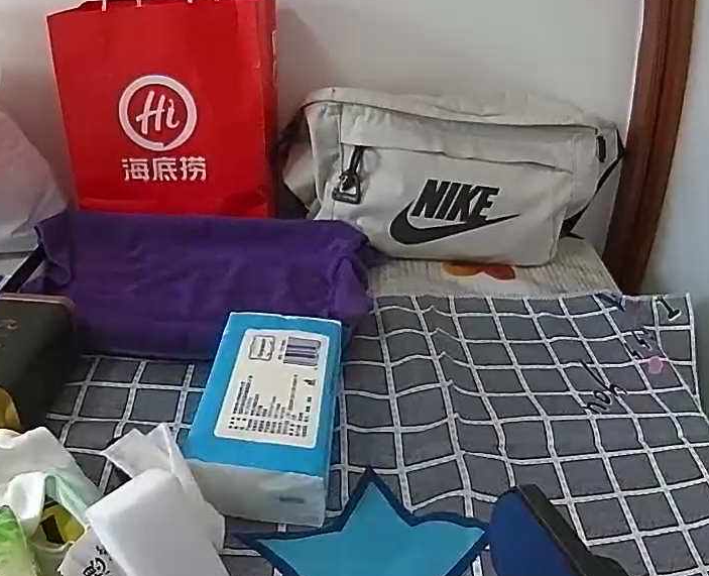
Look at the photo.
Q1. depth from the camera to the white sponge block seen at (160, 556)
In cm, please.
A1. 29.4

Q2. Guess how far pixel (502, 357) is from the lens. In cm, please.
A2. 56.0

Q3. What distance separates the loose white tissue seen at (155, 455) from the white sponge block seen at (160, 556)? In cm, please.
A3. 7.0

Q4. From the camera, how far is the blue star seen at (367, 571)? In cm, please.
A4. 35.5

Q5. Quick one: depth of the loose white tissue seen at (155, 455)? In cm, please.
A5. 34.7

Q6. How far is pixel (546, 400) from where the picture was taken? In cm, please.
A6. 50.4

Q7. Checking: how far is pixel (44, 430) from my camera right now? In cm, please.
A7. 37.7

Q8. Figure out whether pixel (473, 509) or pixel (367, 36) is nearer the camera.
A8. pixel (473, 509)

